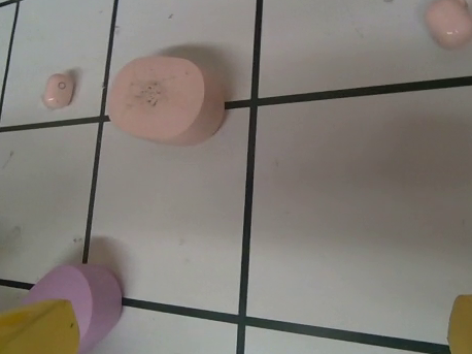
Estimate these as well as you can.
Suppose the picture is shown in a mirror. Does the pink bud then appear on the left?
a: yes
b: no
a
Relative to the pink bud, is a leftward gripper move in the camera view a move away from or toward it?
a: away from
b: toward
a
